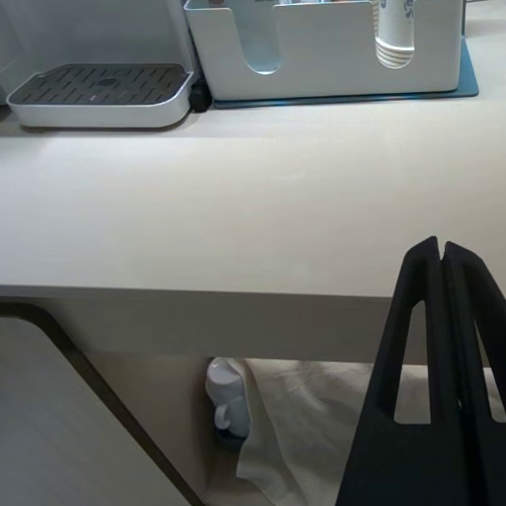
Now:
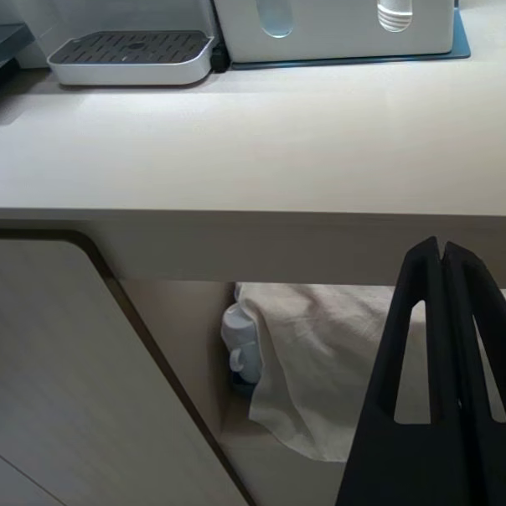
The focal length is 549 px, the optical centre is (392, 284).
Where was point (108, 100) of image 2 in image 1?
[74, 145]
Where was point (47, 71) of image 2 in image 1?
[8, 111]
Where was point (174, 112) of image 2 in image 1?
[147, 161]
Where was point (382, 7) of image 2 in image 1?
[380, 41]
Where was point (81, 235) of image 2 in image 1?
[38, 310]
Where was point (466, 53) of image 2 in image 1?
[474, 90]
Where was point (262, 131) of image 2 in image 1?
[245, 186]
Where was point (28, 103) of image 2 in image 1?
out of view
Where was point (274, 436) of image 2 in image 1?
[264, 494]
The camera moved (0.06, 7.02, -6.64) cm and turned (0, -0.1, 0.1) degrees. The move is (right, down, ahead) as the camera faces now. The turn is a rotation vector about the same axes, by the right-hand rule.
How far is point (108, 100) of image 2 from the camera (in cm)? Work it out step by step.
In image 1: (74, 145)
Lens distortion: small
Corrected for the turn = (74, 145) rotated by (0, 0.1, -0.1) degrees = (75, 146)
Shift in y = 146 - 100 = 46 px
Pixels from centre = 146 - 284 = -138 px
Depth = (focal length × move down - pixels from centre × move ahead) / shift = (549 × 7.02 - (-138) × (-6.64)) / 46 = (3853.98 - 916.32) / 46 = 2937.66 / 46 = 63.9 cm
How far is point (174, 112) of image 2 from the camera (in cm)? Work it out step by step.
In image 1: (147, 161)
Lens distortion: small
Corrected for the turn = (147, 161) rotated by (0, 0.1, -0.1) degrees = (148, 162)
Shift in y = 162 - 112 = 50 px
Pixels from centre = 162 - 284 = -122 px
Depth = (focal length × move down - pixels from centre × move ahead) / shift = (549 × 7.02 - (-122) × (-6.64)) / 50 = (3853.98 - 810.08) / 50 = 3043.9 / 50 = 60.9 cm
